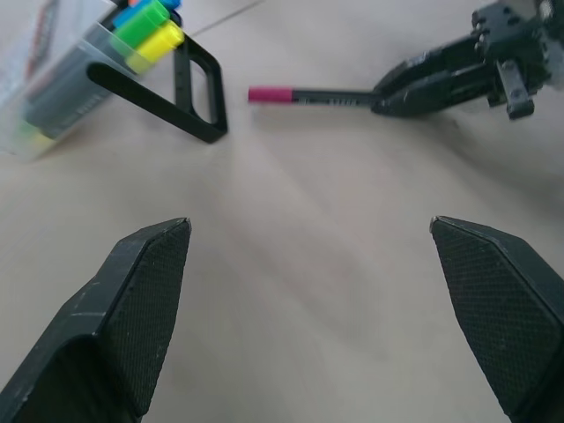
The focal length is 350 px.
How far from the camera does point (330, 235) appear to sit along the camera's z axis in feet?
0.66

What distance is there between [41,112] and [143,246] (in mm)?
189

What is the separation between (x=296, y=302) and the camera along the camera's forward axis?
183mm

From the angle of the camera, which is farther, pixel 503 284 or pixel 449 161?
pixel 449 161

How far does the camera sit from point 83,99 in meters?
0.20

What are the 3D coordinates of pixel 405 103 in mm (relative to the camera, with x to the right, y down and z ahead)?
(83, -74, 232)

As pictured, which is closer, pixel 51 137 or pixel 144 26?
pixel 144 26

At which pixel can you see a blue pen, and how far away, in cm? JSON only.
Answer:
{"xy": [124, 17], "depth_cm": 17.0}

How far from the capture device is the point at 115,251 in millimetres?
72

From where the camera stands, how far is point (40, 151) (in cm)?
22.5

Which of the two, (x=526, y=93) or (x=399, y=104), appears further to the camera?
(x=399, y=104)

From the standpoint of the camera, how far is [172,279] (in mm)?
84

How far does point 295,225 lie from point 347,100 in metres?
0.10

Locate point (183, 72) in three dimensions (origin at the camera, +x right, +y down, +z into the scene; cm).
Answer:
(-6.1, -8.9, 21.6)

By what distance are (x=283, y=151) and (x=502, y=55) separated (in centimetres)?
13.9

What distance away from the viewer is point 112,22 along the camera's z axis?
0.576 ft

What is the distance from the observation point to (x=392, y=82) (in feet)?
0.78

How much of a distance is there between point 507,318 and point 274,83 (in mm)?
228
